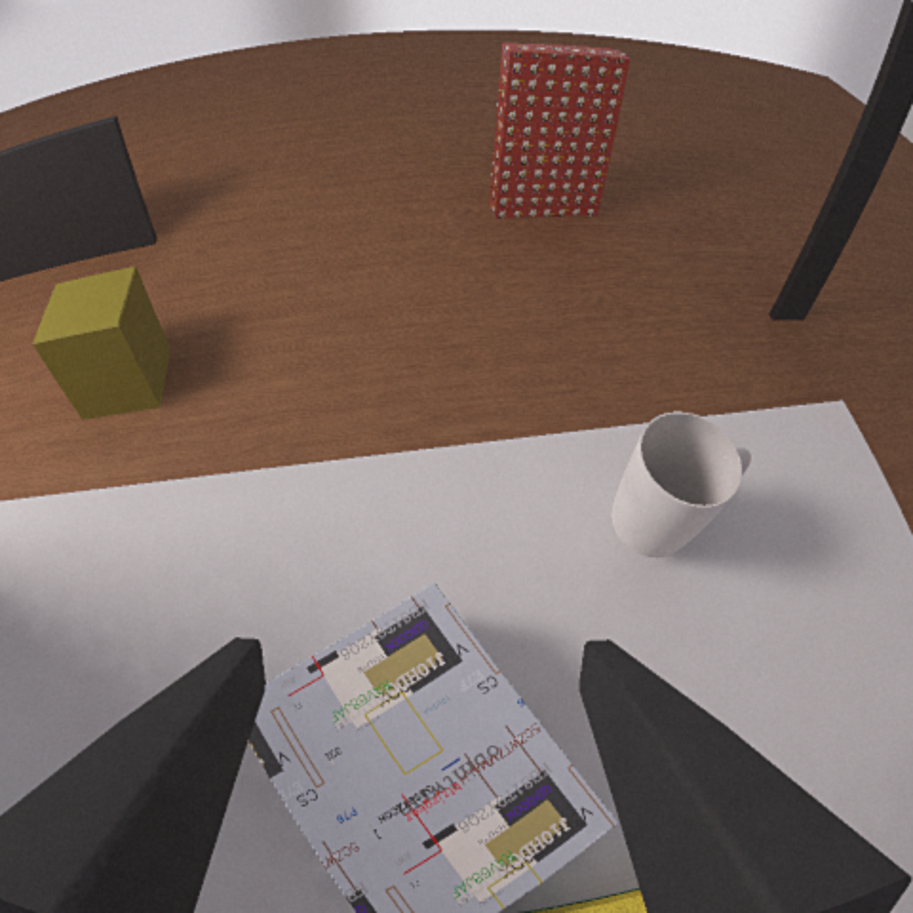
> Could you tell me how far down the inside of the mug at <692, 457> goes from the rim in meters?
0.080m
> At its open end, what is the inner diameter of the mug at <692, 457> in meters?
0.071m
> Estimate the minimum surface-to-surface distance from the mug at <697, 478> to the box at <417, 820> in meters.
0.140m
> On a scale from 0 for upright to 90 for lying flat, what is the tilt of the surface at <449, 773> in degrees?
90°
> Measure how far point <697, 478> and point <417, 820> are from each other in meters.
0.304m
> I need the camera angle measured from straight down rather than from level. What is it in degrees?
34°
